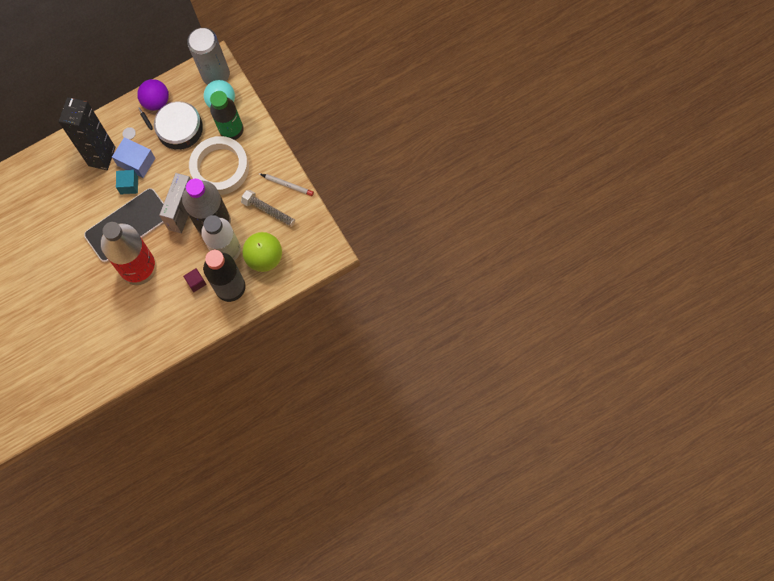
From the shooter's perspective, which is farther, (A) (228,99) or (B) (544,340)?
(B) (544,340)

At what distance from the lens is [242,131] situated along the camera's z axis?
8.444 ft

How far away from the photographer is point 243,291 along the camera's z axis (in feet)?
8.12

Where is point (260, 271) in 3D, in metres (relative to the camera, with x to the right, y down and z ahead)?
(-0.221, -0.033, 2.466)

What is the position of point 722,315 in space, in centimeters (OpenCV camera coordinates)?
(73.9, 5.6, 311.5)

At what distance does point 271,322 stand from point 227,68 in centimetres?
76.4

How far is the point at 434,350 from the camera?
313.9cm

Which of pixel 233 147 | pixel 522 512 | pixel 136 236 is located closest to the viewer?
pixel 136 236

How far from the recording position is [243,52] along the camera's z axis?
134.52 inches

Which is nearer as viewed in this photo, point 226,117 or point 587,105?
point 226,117

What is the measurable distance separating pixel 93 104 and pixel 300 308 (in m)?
0.64

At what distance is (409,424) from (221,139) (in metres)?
0.85

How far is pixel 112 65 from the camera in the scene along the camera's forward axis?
303.3 centimetres

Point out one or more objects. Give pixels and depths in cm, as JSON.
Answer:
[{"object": "bottle", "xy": [223, 276], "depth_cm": 237.1}]

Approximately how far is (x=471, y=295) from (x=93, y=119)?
3.437 ft

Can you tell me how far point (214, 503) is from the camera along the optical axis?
3065 mm

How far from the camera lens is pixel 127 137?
2590 millimetres

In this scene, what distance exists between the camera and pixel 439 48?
3380 mm
